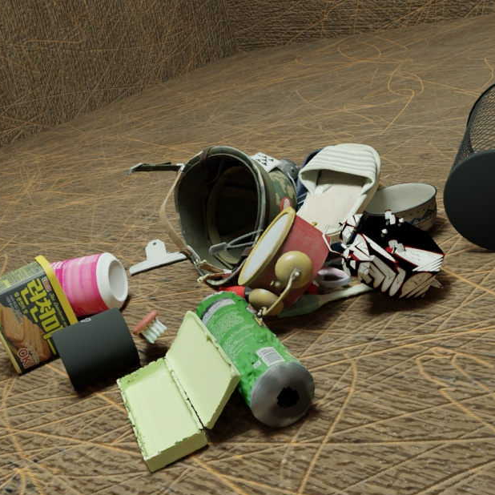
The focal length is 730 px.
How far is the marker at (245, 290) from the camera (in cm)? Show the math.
Edge pixels: (218, 290), (317, 288)
Real size parallel to the image plane ≈ 13.6 cm
Apparent size = sqrt((317 - 218)^2 + (290 - 288)^2) = 99 px
Depth = focal length * real size / apparent size = 730 * 13.6 / 99 = 100.3 cm
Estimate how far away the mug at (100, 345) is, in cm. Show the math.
Edge pixels: (62, 363), (131, 334)
Real size parallel to the image plane ≈ 9.6 cm
Apparent size = sqrt((131 - 62)^2 + (363 - 334)^2) = 75 px
Depth = focal length * real size / apparent size = 730 * 9.6 / 75 = 93.4 cm
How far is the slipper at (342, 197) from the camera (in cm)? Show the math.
Edge pixels: (337, 144), (337, 240)
Real size parallel to the image plane ≈ 14.1 cm
Apparent size = 240 - 144 = 96 px
Depth = focal length * real size / apparent size = 730 * 14.1 / 96 = 107.2 cm
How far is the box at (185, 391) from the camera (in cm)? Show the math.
Edge pixels: (142, 457), (235, 366)
Real size parallel to the image plane ≈ 14.4 cm
Apparent size = sqrt((235 - 142)^2 + (457 - 366)^2) = 130 px
Depth = focal length * real size / apparent size = 730 * 14.4 / 130 = 80.9 cm
